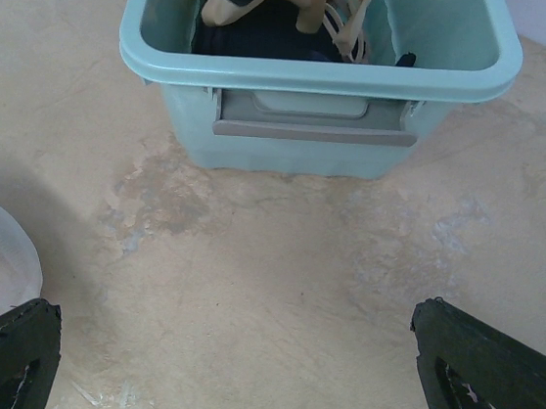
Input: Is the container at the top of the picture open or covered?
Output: It is open, with no lid on it.
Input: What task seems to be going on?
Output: The gripper may be about to pick something up or put something away, but it is holding nothing and the exact task isn't clear.
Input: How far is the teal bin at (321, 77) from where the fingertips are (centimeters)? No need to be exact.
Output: 14cm
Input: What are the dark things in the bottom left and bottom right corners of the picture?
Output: The gripper's fingers
